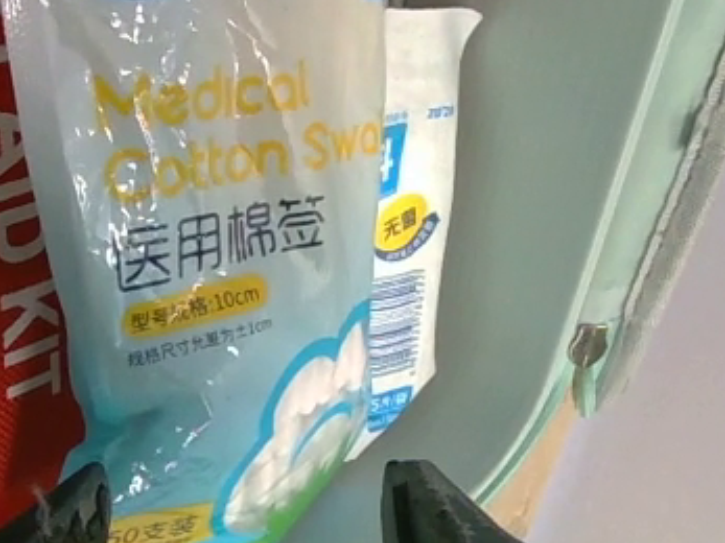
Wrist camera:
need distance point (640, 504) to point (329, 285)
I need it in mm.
480 mm
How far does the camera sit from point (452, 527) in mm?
117 mm
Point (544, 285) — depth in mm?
230 mm
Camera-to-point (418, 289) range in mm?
219 mm
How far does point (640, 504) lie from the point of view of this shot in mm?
588 mm
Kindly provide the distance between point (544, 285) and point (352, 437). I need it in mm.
67 mm
